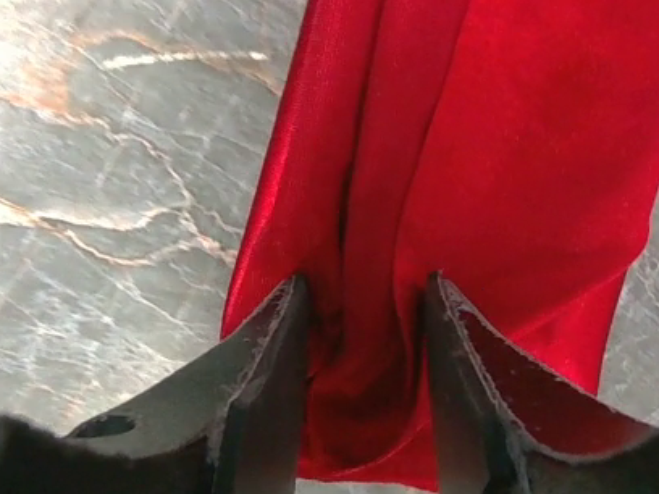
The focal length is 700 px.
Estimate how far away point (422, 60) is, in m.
0.144
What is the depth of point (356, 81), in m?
0.141
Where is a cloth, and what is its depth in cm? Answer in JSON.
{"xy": [465, 157], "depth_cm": 15.1}
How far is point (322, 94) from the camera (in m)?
0.140
